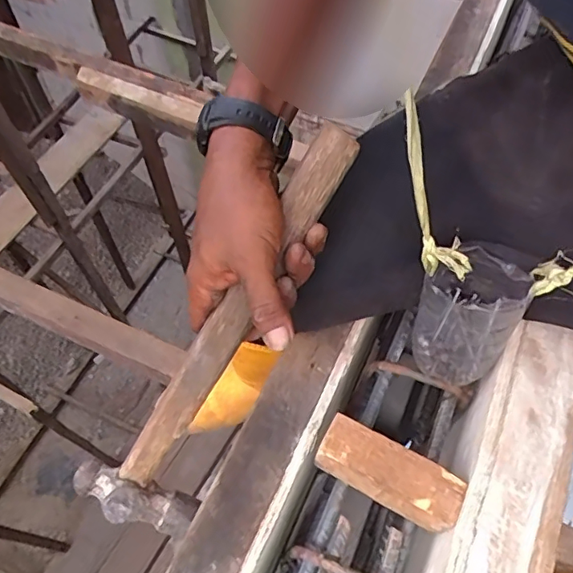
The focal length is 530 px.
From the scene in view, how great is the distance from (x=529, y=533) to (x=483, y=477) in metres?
0.041

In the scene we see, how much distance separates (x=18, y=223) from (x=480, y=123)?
2.535 meters

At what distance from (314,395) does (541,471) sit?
0.167m

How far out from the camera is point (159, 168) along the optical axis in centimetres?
255.0

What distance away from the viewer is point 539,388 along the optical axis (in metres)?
0.388

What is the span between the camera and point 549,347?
0.406 metres

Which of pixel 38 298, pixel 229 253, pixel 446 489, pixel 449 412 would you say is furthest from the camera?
pixel 38 298

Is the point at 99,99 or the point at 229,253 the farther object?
the point at 99,99

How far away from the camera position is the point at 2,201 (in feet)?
8.456

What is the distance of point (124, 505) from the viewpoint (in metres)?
0.391

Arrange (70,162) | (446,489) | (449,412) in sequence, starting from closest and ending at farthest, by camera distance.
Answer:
1. (446,489)
2. (449,412)
3. (70,162)

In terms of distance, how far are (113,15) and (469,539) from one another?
218.2 centimetres

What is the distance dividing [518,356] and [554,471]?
84 mm

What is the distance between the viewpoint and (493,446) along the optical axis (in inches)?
14.52

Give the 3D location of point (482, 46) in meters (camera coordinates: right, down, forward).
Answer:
(0.237, -0.289, 0.640)

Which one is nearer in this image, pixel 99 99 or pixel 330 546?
pixel 330 546

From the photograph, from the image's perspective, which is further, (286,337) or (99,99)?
(99,99)

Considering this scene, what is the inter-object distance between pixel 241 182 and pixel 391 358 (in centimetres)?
21.8

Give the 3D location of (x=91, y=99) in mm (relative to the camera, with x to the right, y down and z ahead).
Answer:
(-418, -400, 1137)

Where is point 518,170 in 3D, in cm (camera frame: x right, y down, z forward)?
(16.1, -8.0, 36.7)

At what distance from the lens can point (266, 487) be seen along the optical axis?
0.384 m

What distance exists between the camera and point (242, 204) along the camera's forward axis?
0.332 m

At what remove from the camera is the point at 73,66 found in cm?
125.1
